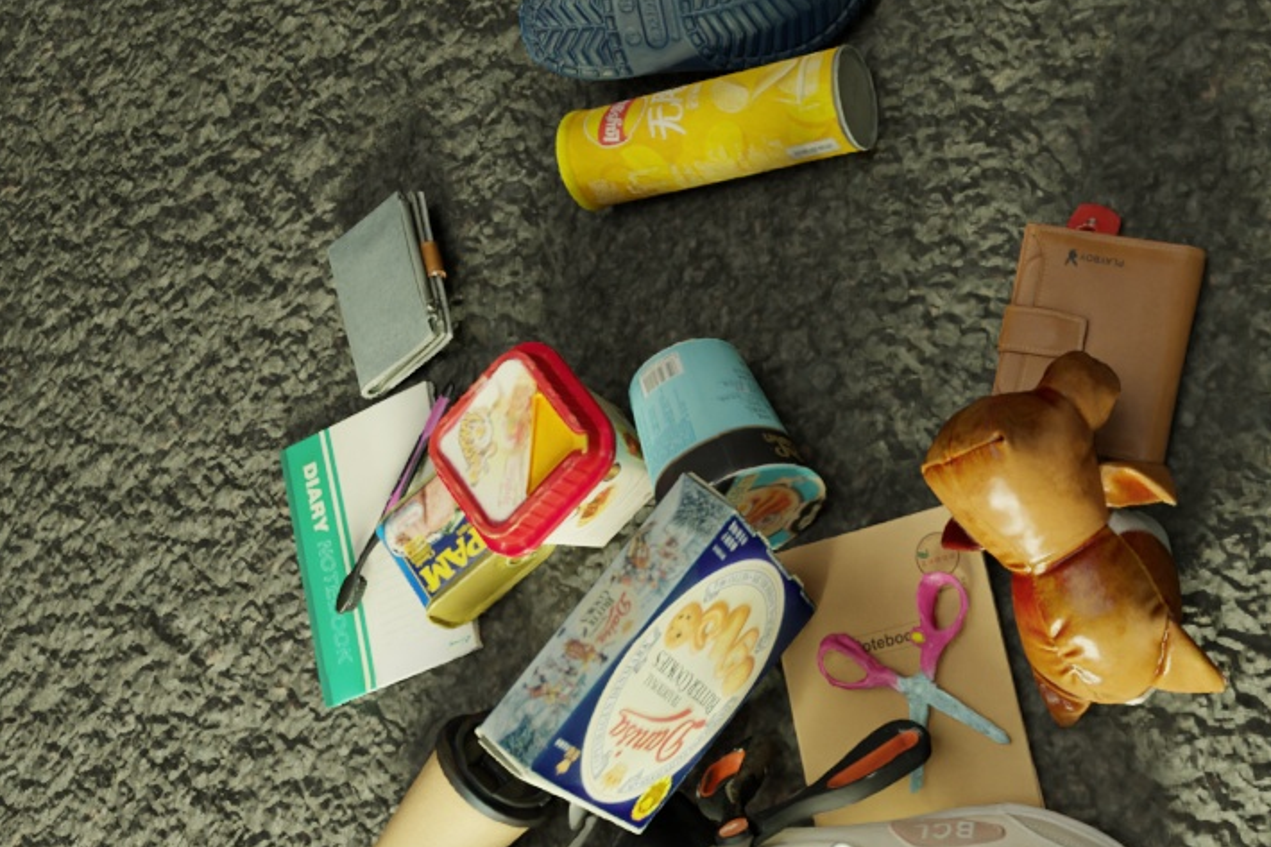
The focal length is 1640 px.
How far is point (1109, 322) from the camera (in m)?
0.950
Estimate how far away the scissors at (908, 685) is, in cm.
98.1
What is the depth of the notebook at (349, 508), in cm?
122.2
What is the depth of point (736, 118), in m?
1.072
